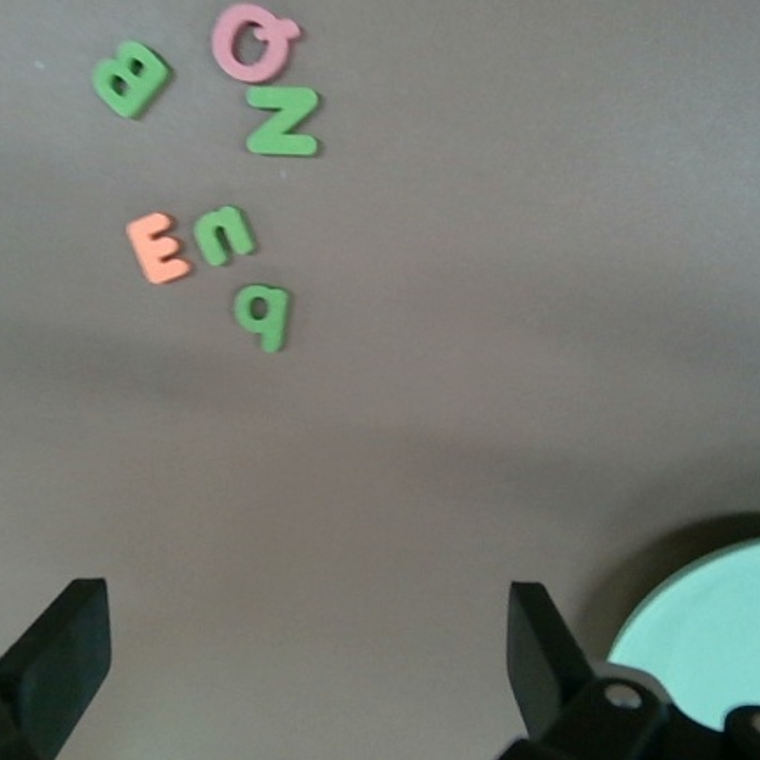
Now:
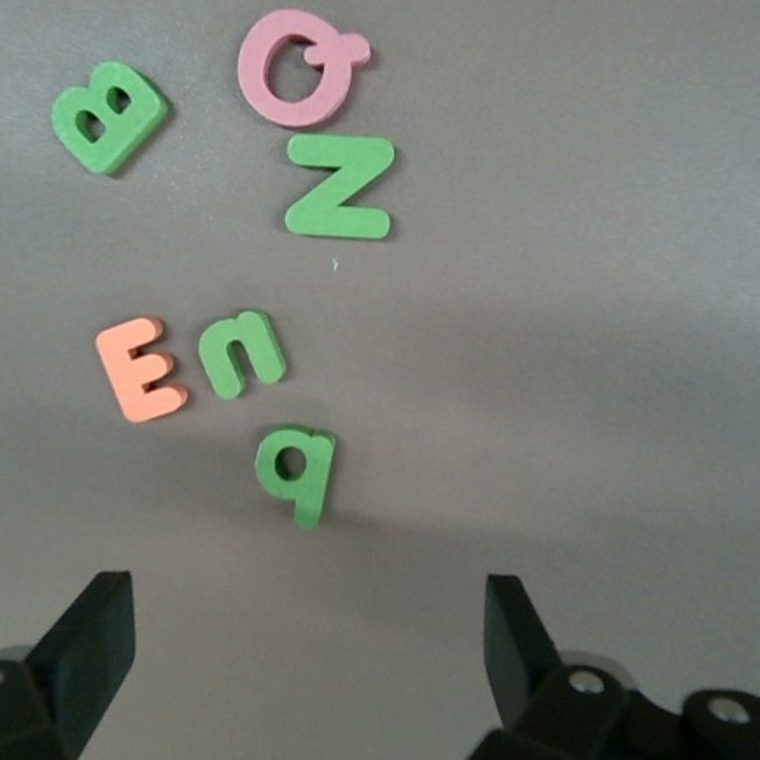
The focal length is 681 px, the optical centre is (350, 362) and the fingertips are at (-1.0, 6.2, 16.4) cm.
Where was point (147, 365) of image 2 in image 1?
[162, 244]
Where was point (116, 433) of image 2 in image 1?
[141, 291]
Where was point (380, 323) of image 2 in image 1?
[314, 212]
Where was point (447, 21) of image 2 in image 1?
[350, 8]
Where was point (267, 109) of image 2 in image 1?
[233, 71]
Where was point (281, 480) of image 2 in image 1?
[252, 319]
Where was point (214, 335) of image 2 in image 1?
[205, 223]
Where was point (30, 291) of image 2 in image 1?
[82, 198]
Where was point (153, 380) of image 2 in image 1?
[166, 255]
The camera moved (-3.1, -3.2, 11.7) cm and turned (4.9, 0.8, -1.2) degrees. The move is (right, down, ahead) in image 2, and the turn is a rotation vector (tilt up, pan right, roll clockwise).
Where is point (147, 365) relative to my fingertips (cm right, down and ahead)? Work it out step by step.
Match in image 1: (162, 244)
Lens distortion: small
With the camera's turn undone = (162, 244) rotated by (-4.9, -0.8, 1.2) degrees = (156, 299)
Parallax in y = 299 - 365 = -66 px
Pixels from centre = 299 - 362 = -63 px
Depth = (focal length · move down - pixels from centre · move ahead) / parallax = (681 · (-3.2) - (-63) · 11.7) / (-66) = (-2179.2 - (-737.1)) / (-66) = -1442.1 / (-66) = 21.8 cm
Right of the camera = (x - centre x) · depth / focal length = (147 - 350) · 21.8 / 681 = -6.5 cm
Down from the camera = (y - centre y) · depth / focal length = (365 - 362) · 21.8 / 681 = 0.1 cm
From the fingertips = (right, down, depth) - fingertips = (-6.5, 0.1, 21.8) - (-1.0, 6.2, 16.4) = (-5.5, -6.1, 5.4) cm
Between the fingers? no
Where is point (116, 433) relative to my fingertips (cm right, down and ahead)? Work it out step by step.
Match in image 1: (141, 291)
Lens distortion: small
With the camera's turn undone = (141, 291) rotated by (-4.9, -0.8, 1.2) degrees = (133, 345)
Parallax in y = 345 - 433 = -88 px
Pixels from centre = 345 - 362 = -17 px
Depth = (focal length · move down - pixels from centre · move ahead) / parallax = (681 · (-3.2) - (-17) · 11.7) / (-88) = (-2179.2 - (-198.9)) / (-88) = -1980.3 / (-88) = 22.5 cm
Right of the camera = (x - centre x) · depth / focal length = (116 - 350) · 22.5 / 681 = -7.7 cm
Down from the camera = (y - centre y) · depth / focal length = (433 - 362) · 22.5 / 681 = 2.3 cm
From the fingertips = (right, down, depth) - fingertips = (-7.7, 2.3, 22.5) - (-1.0, 6.2, 16.4) = (-6.7, -3.9, 6.1) cm
Between the fingers? no
